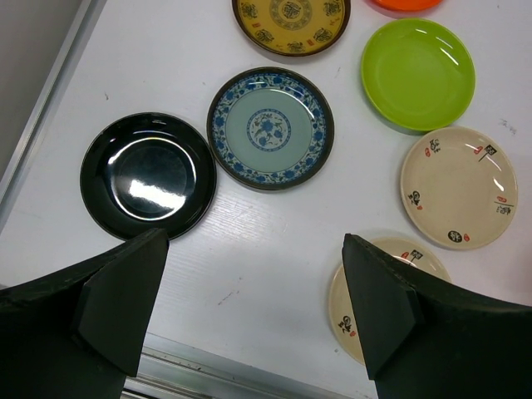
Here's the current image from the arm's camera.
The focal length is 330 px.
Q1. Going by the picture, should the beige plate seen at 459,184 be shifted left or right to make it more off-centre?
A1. Right

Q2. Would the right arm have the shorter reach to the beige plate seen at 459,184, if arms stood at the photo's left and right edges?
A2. Yes

